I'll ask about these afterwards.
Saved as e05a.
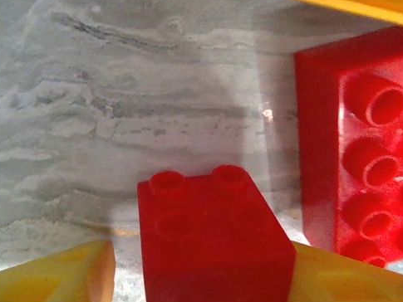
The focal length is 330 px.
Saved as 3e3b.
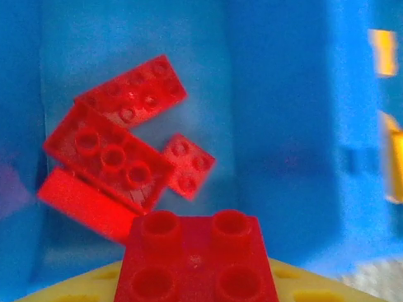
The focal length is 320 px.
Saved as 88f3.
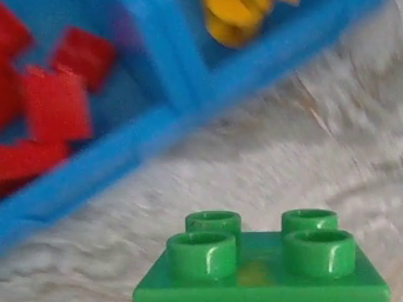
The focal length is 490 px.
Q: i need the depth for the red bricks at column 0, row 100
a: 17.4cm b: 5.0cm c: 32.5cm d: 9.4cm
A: c
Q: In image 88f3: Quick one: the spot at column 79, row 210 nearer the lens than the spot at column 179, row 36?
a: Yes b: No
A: b
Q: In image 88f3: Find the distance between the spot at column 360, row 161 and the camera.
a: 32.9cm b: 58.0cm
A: a
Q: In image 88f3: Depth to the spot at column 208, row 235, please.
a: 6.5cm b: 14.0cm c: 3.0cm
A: a
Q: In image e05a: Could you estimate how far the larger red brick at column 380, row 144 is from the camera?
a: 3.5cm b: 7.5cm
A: b
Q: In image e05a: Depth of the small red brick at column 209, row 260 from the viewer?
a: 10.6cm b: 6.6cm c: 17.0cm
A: b
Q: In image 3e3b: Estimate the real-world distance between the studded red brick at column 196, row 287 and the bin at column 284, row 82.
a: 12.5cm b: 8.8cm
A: a
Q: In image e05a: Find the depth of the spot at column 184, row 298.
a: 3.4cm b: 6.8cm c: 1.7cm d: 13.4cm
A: b
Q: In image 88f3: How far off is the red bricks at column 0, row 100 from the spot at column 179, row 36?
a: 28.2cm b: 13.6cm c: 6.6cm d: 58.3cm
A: b
